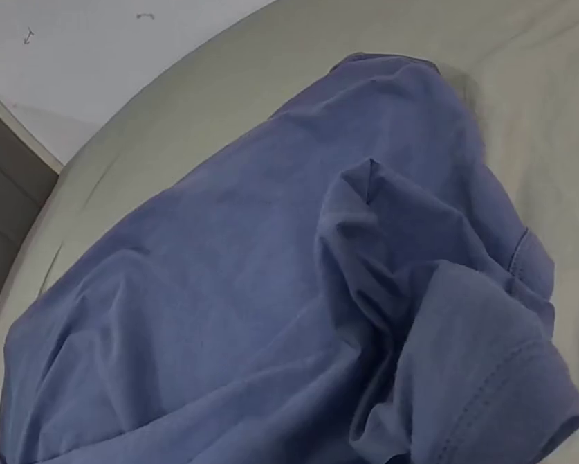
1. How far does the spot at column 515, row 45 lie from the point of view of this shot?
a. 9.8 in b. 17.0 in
a
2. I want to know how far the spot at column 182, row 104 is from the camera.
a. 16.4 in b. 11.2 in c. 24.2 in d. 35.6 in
c
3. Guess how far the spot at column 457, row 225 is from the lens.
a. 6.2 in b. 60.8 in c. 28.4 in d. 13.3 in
a
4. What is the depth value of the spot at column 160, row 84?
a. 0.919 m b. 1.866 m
a
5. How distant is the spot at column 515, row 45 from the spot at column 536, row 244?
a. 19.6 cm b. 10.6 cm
a
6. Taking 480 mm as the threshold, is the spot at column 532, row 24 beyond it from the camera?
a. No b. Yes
a
